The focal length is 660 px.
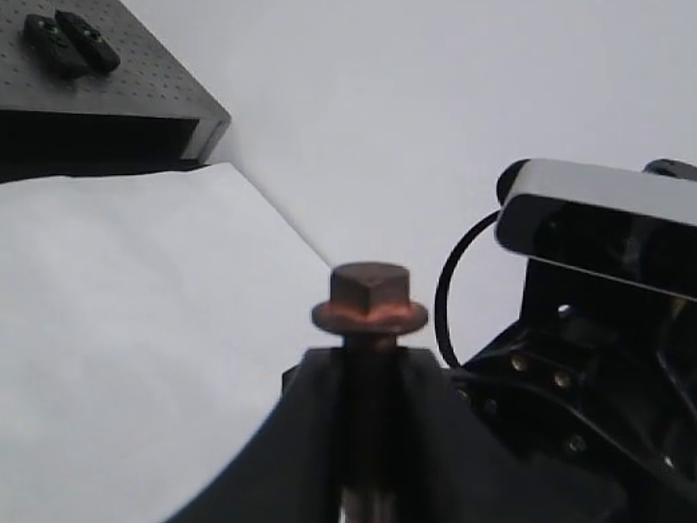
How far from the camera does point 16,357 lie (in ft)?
1.68

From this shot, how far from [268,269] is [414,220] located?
0.19 meters

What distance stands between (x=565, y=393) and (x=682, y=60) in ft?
1.89

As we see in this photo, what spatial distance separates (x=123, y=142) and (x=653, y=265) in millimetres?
724

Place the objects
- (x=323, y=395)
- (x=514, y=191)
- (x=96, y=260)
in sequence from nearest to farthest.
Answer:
(x=323, y=395) → (x=514, y=191) → (x=96, y=260)

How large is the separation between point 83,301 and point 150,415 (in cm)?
12.3

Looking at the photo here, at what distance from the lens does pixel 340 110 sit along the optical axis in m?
0.83

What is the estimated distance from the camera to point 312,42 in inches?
32.70

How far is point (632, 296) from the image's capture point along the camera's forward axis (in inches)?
7.50

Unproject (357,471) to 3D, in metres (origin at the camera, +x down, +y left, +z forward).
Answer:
(0.034, -0.002, 0.110)

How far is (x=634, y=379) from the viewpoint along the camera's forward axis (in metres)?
0.19

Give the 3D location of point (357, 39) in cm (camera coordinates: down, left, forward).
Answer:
(-27.3, -1.1, 79.8)

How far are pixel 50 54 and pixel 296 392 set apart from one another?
73.7cm

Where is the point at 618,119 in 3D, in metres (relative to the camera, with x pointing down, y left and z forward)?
(-0.146, -0.277, 0.669)

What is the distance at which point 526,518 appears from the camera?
6.9 cm

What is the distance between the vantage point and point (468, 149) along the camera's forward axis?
753 mm

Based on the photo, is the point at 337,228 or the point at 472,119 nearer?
the point at 472,119

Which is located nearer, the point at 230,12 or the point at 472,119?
the point at 472,119

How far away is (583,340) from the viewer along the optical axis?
19.5 centimetres

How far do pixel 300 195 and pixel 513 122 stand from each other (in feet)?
0.99

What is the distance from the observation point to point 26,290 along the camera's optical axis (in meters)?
0.56

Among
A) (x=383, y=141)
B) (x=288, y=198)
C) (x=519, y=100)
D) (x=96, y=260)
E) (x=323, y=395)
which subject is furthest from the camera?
(x=288, y=198)

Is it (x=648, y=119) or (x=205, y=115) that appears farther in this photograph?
(x=205, y=115)
